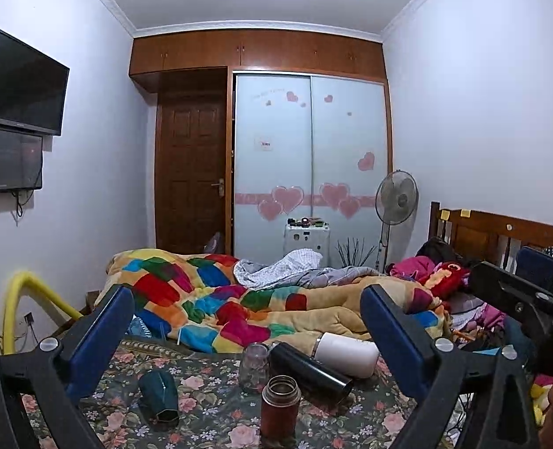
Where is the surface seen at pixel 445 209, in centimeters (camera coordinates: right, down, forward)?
(115.2, -8.6, 158.4)

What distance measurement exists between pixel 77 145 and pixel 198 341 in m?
1.61

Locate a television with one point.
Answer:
(17, 82)

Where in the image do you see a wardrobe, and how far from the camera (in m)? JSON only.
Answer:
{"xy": [311, 155], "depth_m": 2.400}

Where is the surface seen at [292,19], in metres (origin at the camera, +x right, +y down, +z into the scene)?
(0.213, -1.948, 2.054)

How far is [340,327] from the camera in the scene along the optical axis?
0.85 meters

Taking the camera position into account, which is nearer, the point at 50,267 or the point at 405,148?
the point at 50,267

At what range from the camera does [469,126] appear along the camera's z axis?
4.270 feet

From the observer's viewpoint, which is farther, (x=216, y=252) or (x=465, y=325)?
(x=216, y=252)

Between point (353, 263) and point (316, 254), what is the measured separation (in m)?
1.20

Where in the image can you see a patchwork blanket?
(246,304)

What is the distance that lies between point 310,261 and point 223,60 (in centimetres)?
201.0

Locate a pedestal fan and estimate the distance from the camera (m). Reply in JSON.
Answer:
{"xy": [397, 197], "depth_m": 1.952}

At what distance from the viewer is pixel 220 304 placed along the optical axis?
1.02m

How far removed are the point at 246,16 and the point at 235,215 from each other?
1926 millimetres

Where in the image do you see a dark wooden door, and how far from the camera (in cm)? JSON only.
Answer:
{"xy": [191, 163], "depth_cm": 291.3}

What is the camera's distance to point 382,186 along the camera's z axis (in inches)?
76.22

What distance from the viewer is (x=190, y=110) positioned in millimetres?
2822

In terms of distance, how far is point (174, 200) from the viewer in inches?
116.53

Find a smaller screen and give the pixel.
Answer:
(12,160)

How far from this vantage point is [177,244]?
304.0 cm

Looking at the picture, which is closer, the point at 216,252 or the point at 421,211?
the point at 421,211

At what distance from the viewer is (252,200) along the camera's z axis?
2.43 metres
